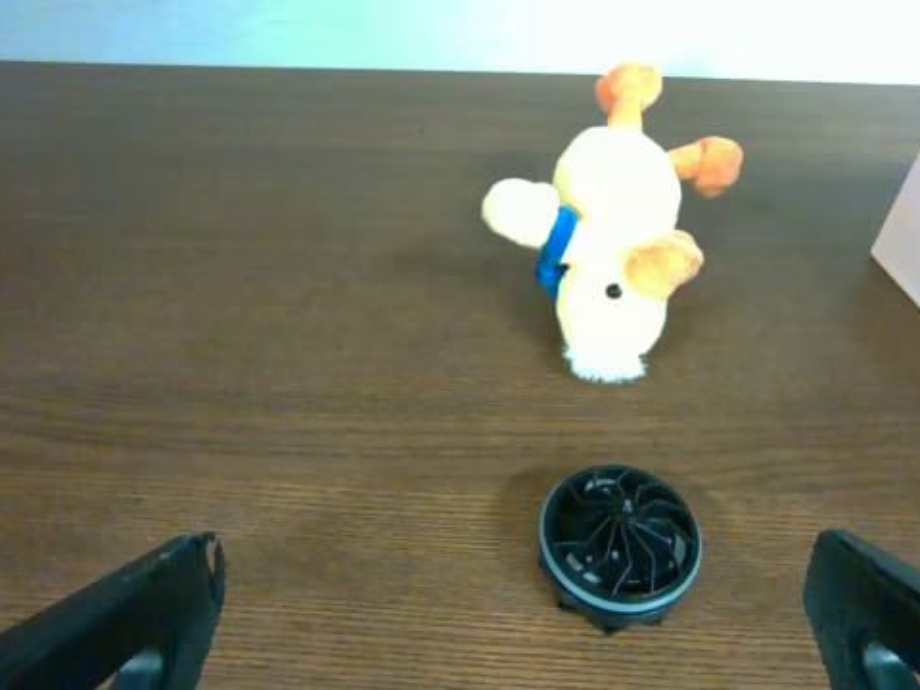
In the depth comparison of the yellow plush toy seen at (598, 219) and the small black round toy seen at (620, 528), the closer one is the small black round toy.
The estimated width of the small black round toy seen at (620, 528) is 5.0 centimeters.
